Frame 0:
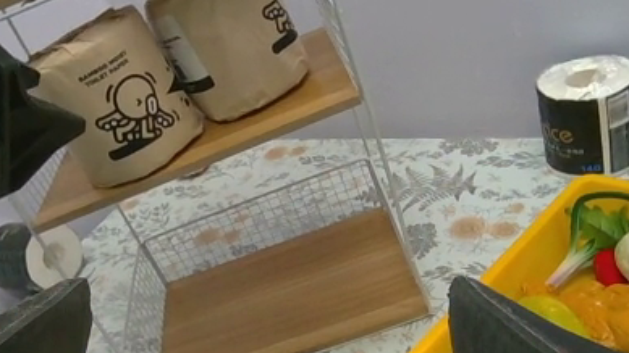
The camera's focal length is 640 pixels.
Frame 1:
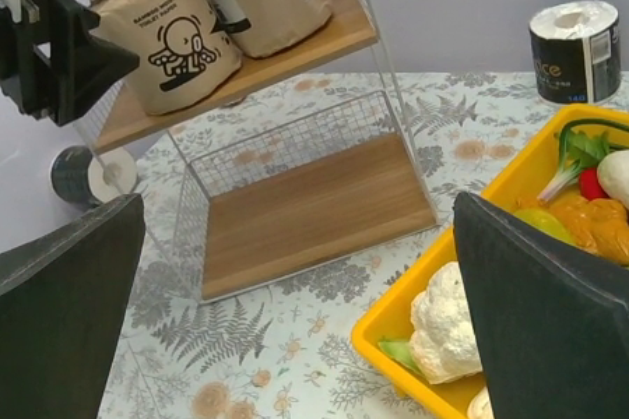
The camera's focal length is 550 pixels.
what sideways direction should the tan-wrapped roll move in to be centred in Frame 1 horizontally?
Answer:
Right
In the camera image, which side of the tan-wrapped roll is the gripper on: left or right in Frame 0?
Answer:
Right
